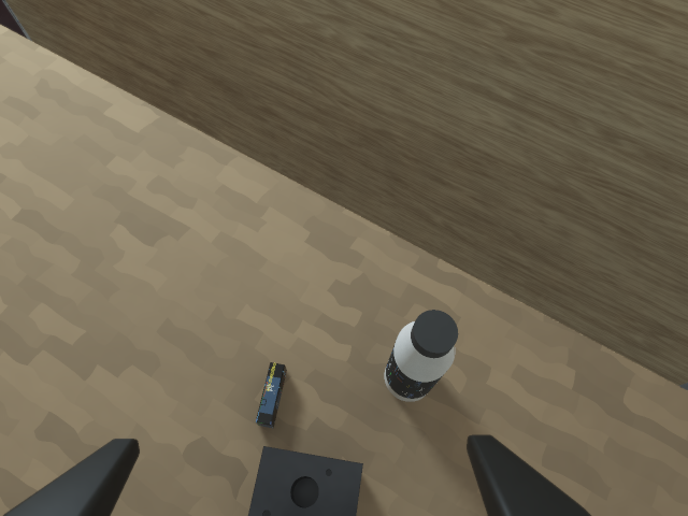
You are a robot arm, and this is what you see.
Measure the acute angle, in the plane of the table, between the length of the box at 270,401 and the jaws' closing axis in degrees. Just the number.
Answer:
79
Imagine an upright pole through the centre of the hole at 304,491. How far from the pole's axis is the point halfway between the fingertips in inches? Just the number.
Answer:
0.6
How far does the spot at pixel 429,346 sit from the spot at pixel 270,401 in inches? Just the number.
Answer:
6.4
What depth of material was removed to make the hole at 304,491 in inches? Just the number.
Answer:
1.1
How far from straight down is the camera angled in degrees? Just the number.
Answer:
26
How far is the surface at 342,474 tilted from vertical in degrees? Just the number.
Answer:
90
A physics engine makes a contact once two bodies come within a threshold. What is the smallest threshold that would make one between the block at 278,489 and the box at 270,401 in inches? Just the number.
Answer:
0.8
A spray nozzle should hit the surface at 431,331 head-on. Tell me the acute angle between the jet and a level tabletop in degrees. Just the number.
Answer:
90
